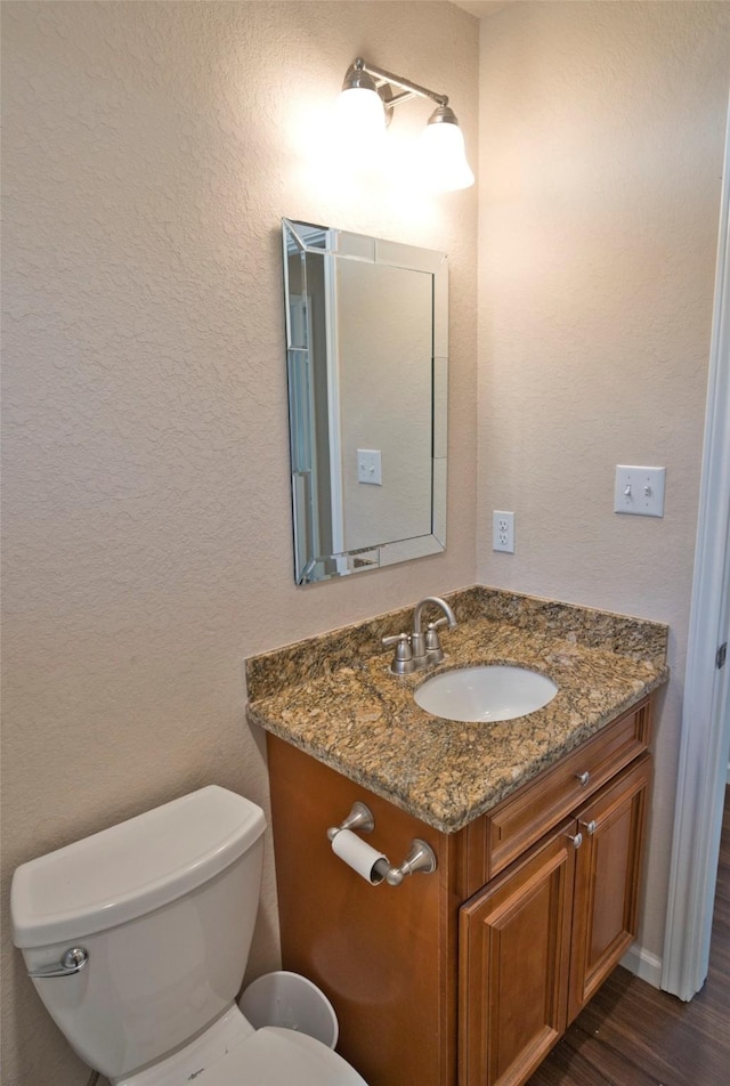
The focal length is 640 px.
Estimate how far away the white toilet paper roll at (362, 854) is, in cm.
108.5
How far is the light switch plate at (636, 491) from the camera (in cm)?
152.7
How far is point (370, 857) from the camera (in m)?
1.061
